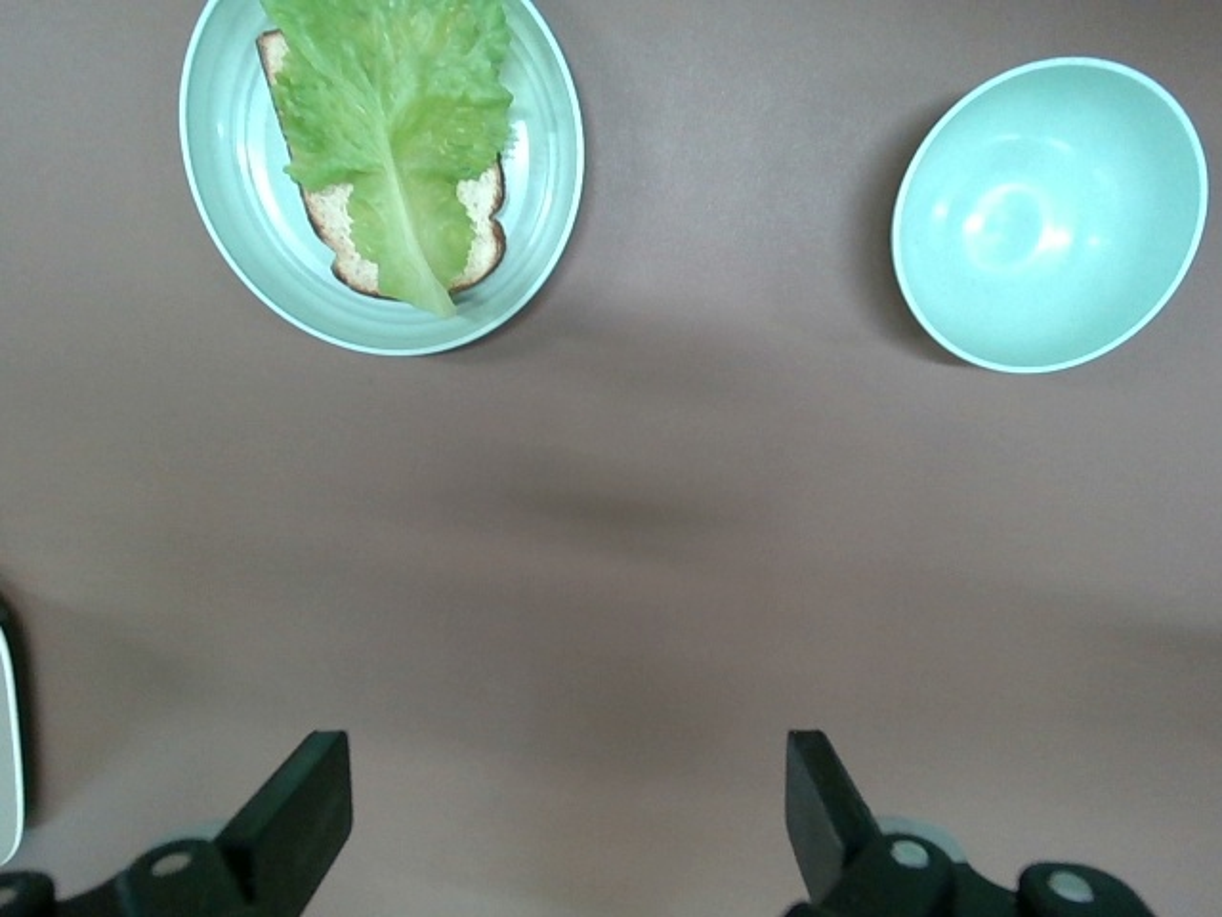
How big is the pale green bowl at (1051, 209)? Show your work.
Real size ≈ 13.2 cm
Edge pixels: (948, 112), (1152, 316)
Size in the image = sqrt((1152 - 948)^2 + (316 - 112)^2) = 288 px
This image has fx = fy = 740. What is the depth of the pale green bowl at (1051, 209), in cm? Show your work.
Depth = focal length * real size / size in the image = 740 * 13.2 / 288 = 33.9 cm
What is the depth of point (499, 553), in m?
0.45
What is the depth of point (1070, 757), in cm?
46.9
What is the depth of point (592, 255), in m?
0.39
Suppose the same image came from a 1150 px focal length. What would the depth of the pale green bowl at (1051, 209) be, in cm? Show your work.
Depth = focal length * real size / size in the image = 1150 * 13.2 / 288 = 52.7 cm
